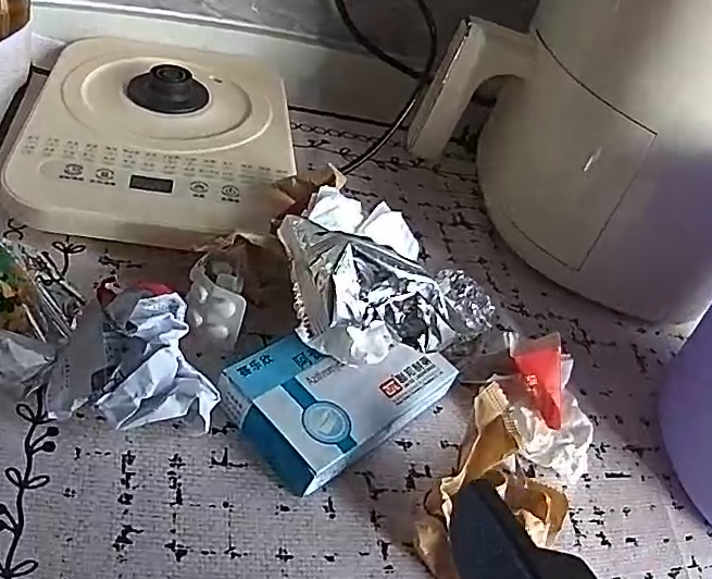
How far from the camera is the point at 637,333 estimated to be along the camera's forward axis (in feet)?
1.503

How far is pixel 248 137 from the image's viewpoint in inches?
16.50

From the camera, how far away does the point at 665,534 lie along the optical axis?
1.087 ft

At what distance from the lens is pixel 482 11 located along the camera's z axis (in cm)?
52.8

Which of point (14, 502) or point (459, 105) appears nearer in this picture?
point (14, 502)

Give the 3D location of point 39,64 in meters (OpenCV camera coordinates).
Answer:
(-0.240, -0.180, 0.461)

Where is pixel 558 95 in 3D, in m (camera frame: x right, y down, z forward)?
(0.133, -0.122, 0.402)

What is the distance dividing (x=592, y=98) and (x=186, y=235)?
25.3 cm

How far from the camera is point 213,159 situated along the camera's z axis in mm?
392

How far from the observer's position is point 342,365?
31.1 cm

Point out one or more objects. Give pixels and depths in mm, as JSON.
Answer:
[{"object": "grey paper ball", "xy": [141, 358], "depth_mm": 250}, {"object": "light blue box", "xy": [337, 401], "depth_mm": 295}, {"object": "cream induction plate", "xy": [153, 137], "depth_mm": 391}]

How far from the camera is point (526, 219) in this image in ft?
1.442

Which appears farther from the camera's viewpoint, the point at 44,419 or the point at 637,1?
the point at 637,1

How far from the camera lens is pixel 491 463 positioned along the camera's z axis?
278mm

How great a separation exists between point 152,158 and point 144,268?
7.2 cm

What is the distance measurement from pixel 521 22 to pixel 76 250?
41.7 cm

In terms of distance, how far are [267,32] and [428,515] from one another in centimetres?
39.7

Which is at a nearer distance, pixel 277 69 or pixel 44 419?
pixel 44 419
